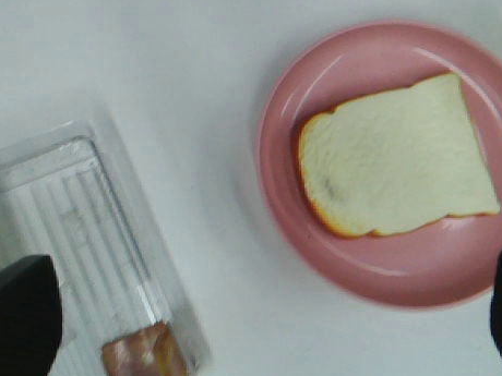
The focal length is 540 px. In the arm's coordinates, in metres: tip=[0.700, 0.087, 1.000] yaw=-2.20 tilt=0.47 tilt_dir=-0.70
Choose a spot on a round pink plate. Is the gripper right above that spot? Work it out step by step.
Round pink plate: at (442, 264)
Going straight down, the gripper lands at: (251, 232)
Gap right in the image ≈ 0.137 m
Gap up in the image ≈ -0.019 m
Image right, in the arm's axes = (cos(yaw), sin(yaw)) = (cos(-2.20), sin(-2.20)) = (-0.589, -0.808)
Image up, in the arm's axes = (-sin(yaw), cos(yaw)) = (0.808, -0.589)
Move = gap right × image right + gap up × image up = 0.137 × (-0.589, -0.808) + (-0.019) × (0.808, -0.589) = (-0.096, -0.100) m
Target = tip + move = (0.700, 0.087) + (-0.096, -0.100) = (0.604, -0.013) m
Length of the move = √((-0.096)² + (-0.100)²) = 0.139 m
Lined up (within 0.02 m)? 0.139 ≥ 0.02, so no
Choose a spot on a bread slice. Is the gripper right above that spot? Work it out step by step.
Bread slice: at (391, 161)
Going straight down, the gripper lands at: (251, 232)
Gap right in the image ≈ 0.096 m
Gap up in the image ≈ 0.052 m
Image right, in the arm's axes = (cos(yaw), sin(yaw)) = (cos(-2.20), sin(-2.20)) = (-0.589, -0.808)
Image up, in the arm's axes = (-sin(yaw), cos(yaw)) = (0.808, -0.589)
Move = gap right × image right + gap up × image up = 0.096 × (-0.589, -0.808) + 0.052 × (0.808, -0.589) = (-0.015, -0.108) m
Target = tip + move = (0.700, 0.087) + (-0.015, -0.108) = (0.685, -0.021) m
Length of the move = √((-0.015)² + (-0.108)²) = 0.109 m
Lined up (within 0.02 m)? 0.109 ≥ 0.02, so no
